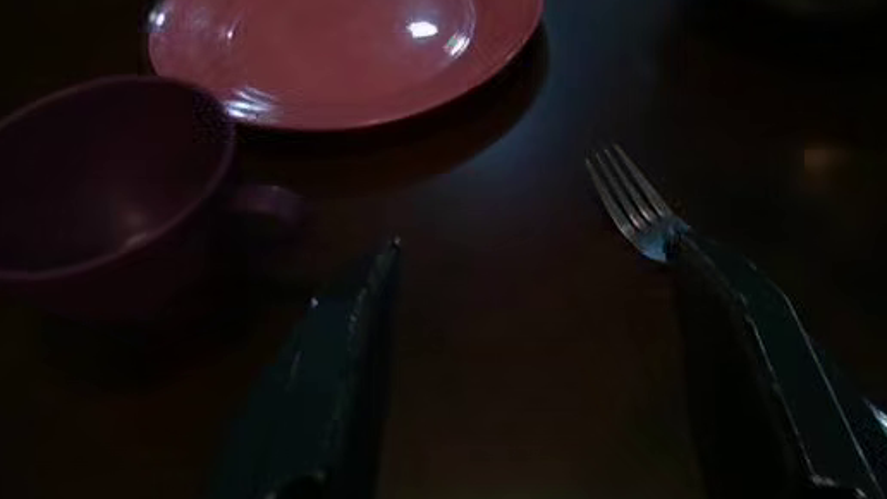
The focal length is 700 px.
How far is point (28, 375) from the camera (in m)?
0.253
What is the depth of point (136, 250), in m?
0.202
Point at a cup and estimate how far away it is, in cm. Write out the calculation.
Pixel: (86, 205)
Edges: (26, 107), (184, 309)
Apparent size = sqrt((184 - 26)**2 + (309 - 107)**2) = 256 px
Physical size ~ 9.4 cm
Distance from the camera = focal length * physical size / apparent size = 700 * 9.4 / 256 = 25.7 cm
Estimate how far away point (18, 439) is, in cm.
23.5
